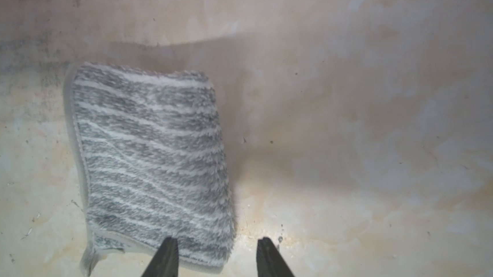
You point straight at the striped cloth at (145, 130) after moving 5.1 cm to the left and 3.1 cm up.
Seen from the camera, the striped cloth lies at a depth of 12.2 cm.
